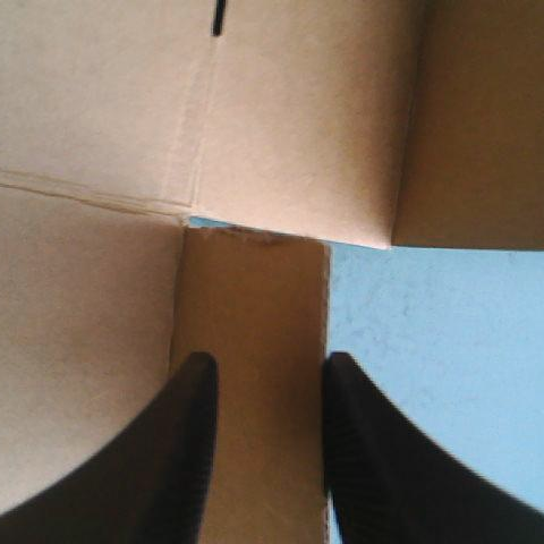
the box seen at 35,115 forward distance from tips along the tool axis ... 6.3 centimeters.
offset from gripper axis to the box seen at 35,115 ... Left 6.7 centimeters; up 5.1 centimeters.
